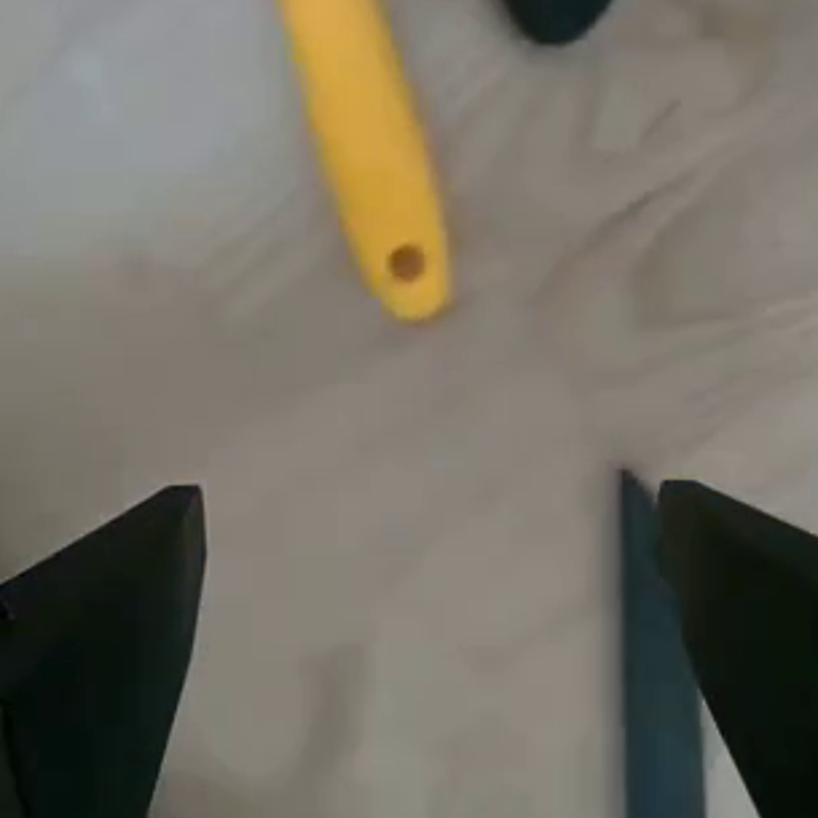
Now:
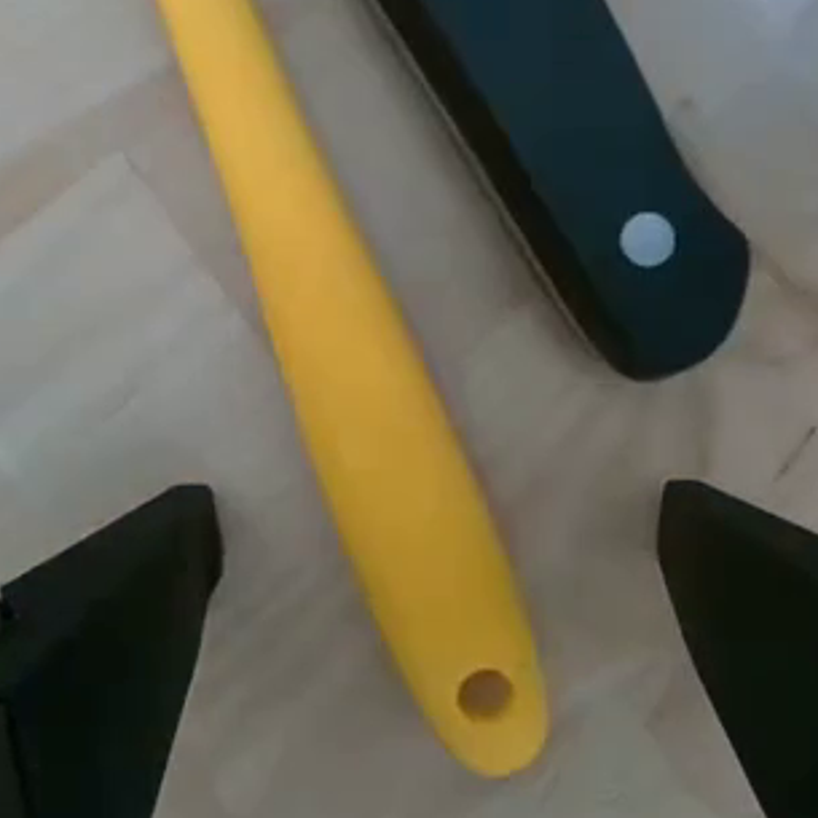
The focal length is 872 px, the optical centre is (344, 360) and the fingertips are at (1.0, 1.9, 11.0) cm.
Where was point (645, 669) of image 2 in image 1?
[526, 268]
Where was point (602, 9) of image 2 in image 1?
out of view
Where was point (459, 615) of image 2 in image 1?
[400, 200]
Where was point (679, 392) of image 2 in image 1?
[582, 68]
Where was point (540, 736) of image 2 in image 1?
[444, 295]
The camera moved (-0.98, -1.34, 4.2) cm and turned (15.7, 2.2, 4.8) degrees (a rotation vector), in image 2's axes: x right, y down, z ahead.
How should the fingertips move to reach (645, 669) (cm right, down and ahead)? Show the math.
Match in image 1: (526, 268)
Lens distortion: small
Without the rotation = (526, 268) rotated by (-15.7, -2.2, -4.8) degrees = (494, 495)
Parallax in y = 495 - 669 = -174 px
Pixels from centre = 495 - 360 = 135 px
Depth = (focal length * move down - pixels from centre * move ahead) / parallax = (872 * (-1.34) - 135 * 4.2) / (-174) = (-1168.48 - 567) / (-174) = -1735.48 / (-174) = 10.0 cm
Right of the camera = (x - centre x) * depth / focal length = (645 - 344) * 10.0 / 872 = 3.5 cm
Down from the camera = (y - centre y) * depth / focal length = (669 - 360) * 10.0 / 872 = 3.5 cm
From the fingertips = (right, down, depth) - fingertips = (3.5, 3.5, 10.0) - (1.0, 1.9, 11.0) = (2.5, 1.6, -1.0) cm
Would the fingertips close on that exact spot? maybe
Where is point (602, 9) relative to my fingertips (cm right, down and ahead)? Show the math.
Match in image 1: out of view, so can't triangulate
Depth ~ 9.0 cm
Right of the camera = (x - centre x) * depth / focal length = (602 - 344) * 9.0 / 872 = 2.7 cm
Down from the camera = (y - centre y) * depth / focal length = (9 - 360) * 9.0 / 872 = -3.6 cm
From the fingertips = (right, down, depth) - fingertips = (2.7, -3.6, 9.0) - (1.0, 1.9, 11.0) = (1.7, -5.5, -2.0) cm
Would the fingertips close on that exact spot? no
